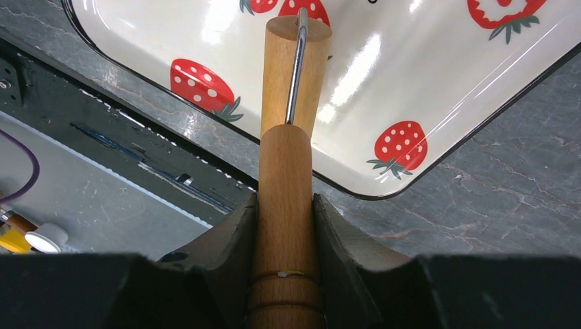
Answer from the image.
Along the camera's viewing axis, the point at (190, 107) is 313 mm out.
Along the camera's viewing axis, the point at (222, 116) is 301 mm out.
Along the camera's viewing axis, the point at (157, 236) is 505 mm out.
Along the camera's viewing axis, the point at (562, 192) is 268 mm out.
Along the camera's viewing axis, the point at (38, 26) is 297 mm out.
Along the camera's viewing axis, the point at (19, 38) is 313 mm out.
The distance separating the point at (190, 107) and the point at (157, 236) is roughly 292 mm.
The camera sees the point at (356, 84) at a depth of 249 mm.
